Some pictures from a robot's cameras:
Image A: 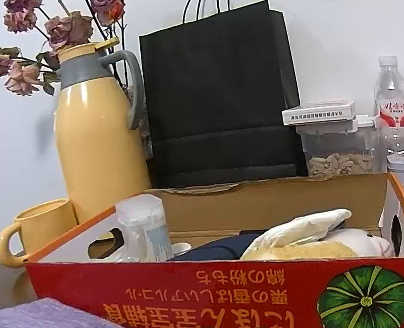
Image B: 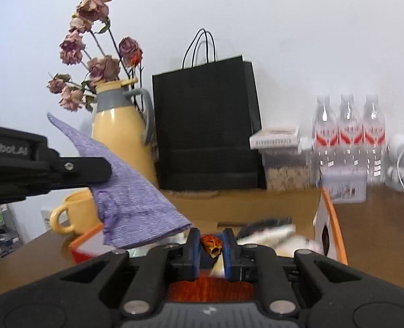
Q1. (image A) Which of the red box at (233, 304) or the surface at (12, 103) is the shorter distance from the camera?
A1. the red box at (233, 304)

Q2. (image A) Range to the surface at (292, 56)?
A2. approx. 640 mm

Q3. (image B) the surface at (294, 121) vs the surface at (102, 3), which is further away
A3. the surface at (294, 121)

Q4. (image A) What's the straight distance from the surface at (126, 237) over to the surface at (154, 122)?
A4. approx. 329 mm

